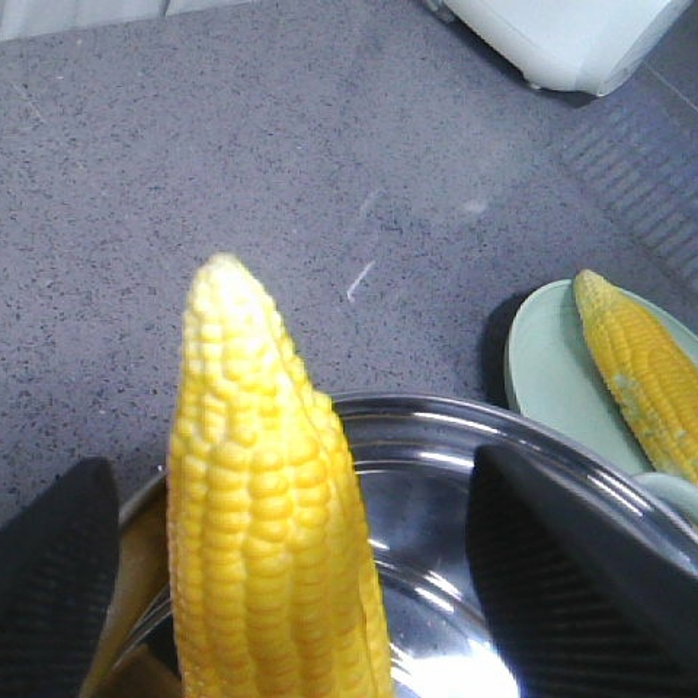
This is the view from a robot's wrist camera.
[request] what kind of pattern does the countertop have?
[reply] small dark speckles on grey
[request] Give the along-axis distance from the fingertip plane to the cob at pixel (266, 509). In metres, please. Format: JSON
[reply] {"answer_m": 0.013}
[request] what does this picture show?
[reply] it shows a corn cob held up over a shiny metal bowl or pot, with another cob on a pale green plate nearby.
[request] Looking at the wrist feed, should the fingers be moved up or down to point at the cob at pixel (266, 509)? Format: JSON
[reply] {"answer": "down"}
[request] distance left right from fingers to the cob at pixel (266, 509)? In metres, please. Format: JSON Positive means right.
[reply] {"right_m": -0.005}
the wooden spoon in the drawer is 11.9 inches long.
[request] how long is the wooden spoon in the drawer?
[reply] the wooden spoon is 11.9 inches long.
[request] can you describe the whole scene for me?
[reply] a yellow corn cob stands upright in the foreground, between two dark blurry gripper fingers and over a shiny metal bowl or pot. another corn cob lies on a pale green plate to the right. they're on a grey speckled surface, with part of a white object at the top.
